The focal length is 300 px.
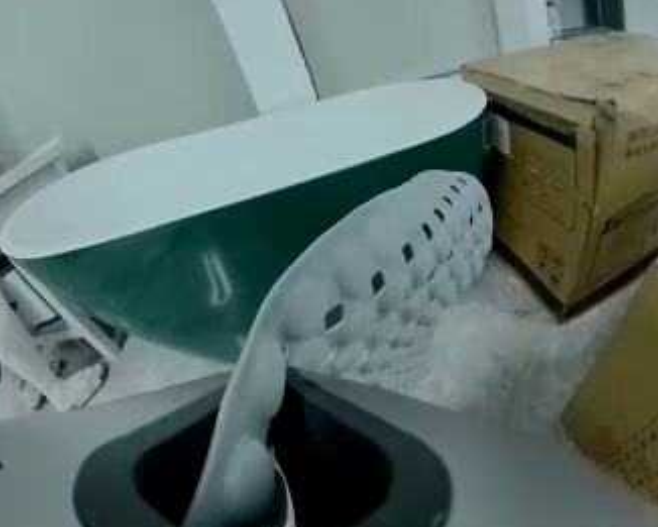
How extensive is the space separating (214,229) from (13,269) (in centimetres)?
88.7

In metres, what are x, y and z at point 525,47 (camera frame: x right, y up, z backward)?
(0.748, 0.742, -0.878)

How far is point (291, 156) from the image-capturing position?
2.967 feet

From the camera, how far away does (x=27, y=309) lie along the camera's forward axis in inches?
31.39

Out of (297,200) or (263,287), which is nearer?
(297,200)

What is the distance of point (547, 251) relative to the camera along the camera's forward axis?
2.199 ft

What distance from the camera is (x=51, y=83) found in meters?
0.82

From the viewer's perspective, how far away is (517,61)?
0.62 metres

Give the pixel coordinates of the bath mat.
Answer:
(406, 257)

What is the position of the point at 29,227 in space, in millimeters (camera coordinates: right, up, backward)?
(-765, 71, -560)

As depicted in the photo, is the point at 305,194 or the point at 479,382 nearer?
the point at 305,194

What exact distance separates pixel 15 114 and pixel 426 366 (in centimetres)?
189.5

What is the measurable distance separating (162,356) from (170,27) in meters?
1.22

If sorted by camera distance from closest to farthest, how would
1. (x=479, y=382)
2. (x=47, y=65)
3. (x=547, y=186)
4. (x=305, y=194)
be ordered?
(x=305, y=194)
(x=547, y=186)
(x=479, y=382)
(x=47, y=65)

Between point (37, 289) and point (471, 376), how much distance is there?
1309mm

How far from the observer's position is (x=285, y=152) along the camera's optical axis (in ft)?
2.97

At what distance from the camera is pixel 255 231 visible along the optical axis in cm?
49.4

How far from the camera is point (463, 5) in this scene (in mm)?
882
